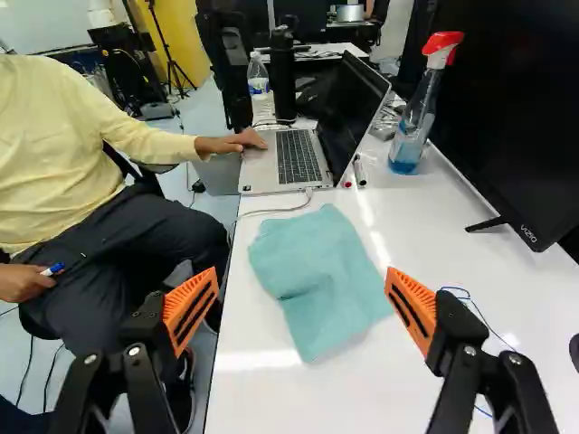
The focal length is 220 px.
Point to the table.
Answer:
(258, 399)

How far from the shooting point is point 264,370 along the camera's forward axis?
0.271m

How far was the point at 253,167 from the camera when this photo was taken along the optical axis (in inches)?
21.93

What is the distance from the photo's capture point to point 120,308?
0.547 meters

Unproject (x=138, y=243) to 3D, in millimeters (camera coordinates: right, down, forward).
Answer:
(-469, 55, 633)

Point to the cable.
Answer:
(277, 210)

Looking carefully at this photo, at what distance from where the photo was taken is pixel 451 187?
50.2 centimetres

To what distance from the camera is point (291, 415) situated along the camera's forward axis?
0.789ft

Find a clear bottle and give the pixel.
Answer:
[258,69]

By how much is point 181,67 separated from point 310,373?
14.990 ft

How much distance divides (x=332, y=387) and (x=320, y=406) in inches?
0.92

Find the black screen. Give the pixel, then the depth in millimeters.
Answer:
(515, 136), 342 millimeters

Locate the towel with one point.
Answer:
(317,277)

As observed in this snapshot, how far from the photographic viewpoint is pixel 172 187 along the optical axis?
177.5cm

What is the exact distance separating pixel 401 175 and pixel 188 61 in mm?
4307

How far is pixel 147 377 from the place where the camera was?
9.2 cm

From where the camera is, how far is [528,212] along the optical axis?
334mm

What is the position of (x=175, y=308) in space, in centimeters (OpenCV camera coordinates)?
(-7.3, 5.0, 12.9)

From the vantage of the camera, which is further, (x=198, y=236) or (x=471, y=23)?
(x=198, y=236)

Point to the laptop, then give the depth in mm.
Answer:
(298, 158), 579 mm

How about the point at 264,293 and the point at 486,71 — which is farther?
the point at 486,71

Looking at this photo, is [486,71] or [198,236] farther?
[198,236]

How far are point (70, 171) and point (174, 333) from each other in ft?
2.332
